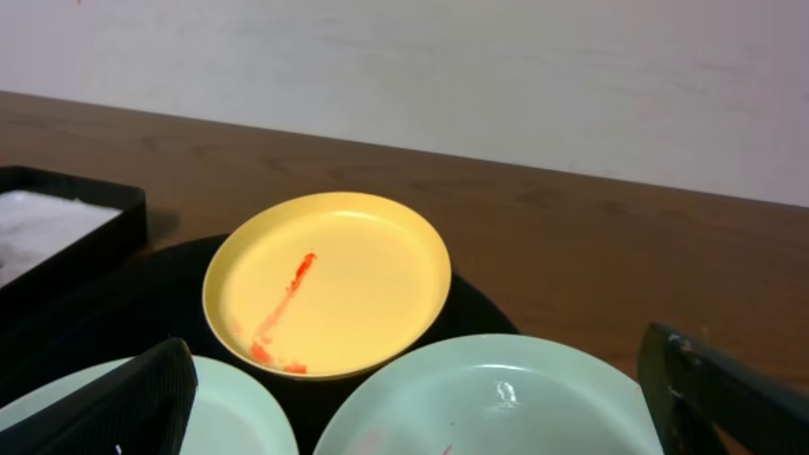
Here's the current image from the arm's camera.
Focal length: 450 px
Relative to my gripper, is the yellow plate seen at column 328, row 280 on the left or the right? left
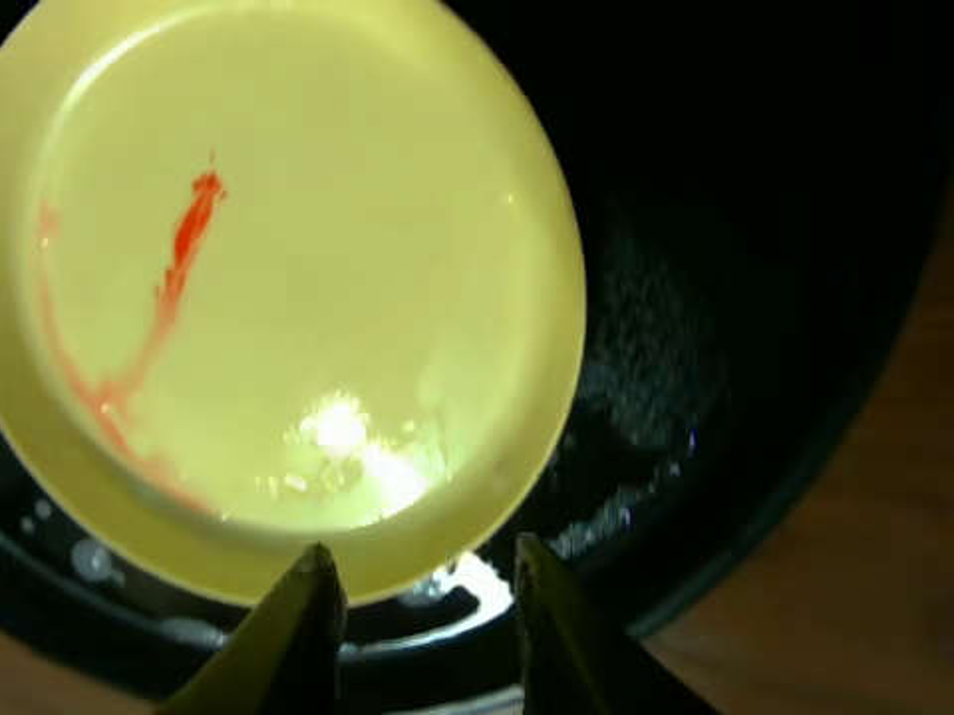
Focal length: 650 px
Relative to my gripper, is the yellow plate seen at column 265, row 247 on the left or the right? left
